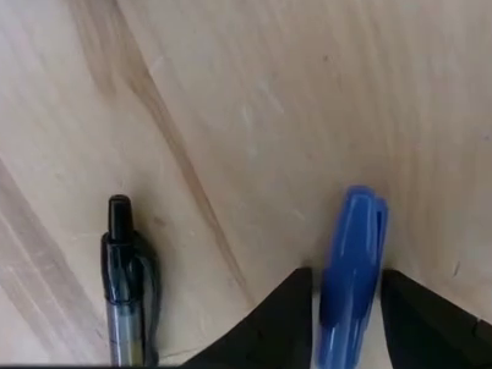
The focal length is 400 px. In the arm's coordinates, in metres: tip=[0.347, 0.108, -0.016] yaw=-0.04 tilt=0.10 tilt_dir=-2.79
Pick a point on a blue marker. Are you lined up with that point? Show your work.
Blue marker: pixel (344, 288)
Where the gripper would land: (344, 283)
Gap right in the picture ≈ 0.000 m
Gap up in the picture ≈ 0.006 m
Picture right, in the arm's axes = (cos(yaw), sin(yaw)) = (cos(-0.04), sin(-0.04)) = (0.999, -0.040)
Picture up, in the arm's axes = (-sin(yaw), cos(yaw)) = (0.040, 0.999)
Move = gap right × picture right + gap up × picture up = 0.000 × (0.999, -0.040) + 0.006 × (0.040, 0.999) = (0.000, 0.006) m
Target = tip + move = (0.347, 0.108) + (0.000, 0.006) = (0.347, 0.114) m
Distance to move = √(0.000² + 0.006²) = 0.006 m
Lined up (within 0.02 m)? 0.006 < 0.02, so yes
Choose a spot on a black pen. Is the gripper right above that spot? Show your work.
Black pen: pixel (127, 282)
Where the gripper would land: (344, 283)
Gap right in the picture ≈ -0.055 m
Gap up in the picture ≈ 0.004 m
Picture right, in the arm's axes = (cos(yaw), sin(yaw)) = (cos(-0.04), sin(-0.04)) = (0.999, -0.040)
Picture up, in the arm's axes = (-sin(yaw), cos(yaw)) = (0.040, 0.999)
Move = gap right × picture right + gap up × picture up = -0.055 × (0.999, -0.040) + 0.004 × (0.040, 0.999) = (-0.055, 0.006) m
Target = tip + move = (0.347, 0.108) + (-0.055, 0.006) = (0.292, 0.114) m
Distance to move = √((-0.055)² + 0.006²) = 0.055 m
Lined up (within 0.02 m)? 0.055 ≥ 0.02, so no
